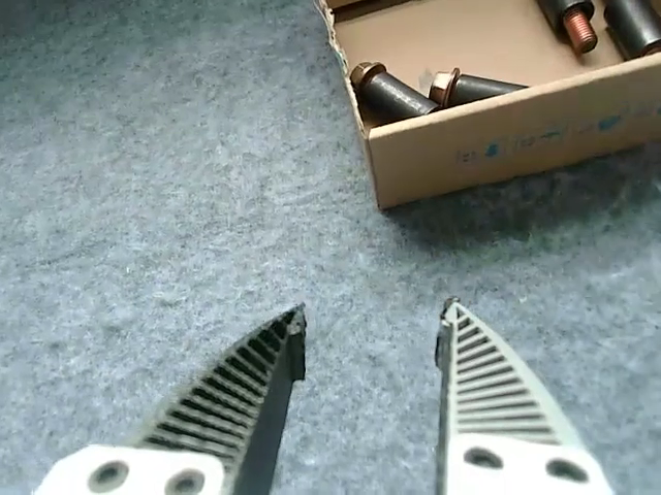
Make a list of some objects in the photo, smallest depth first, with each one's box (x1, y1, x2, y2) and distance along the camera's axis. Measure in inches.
- cardboard box: [320, 0, 661, 209], 6.5 in
- black metal bolt: [604, 0, 661, 59], 7.9 in
- black metal bolt: [429, 68, 528, 108], 8.0 in
- black metal bolt: [350, 62, 440, 123], 8.3 in

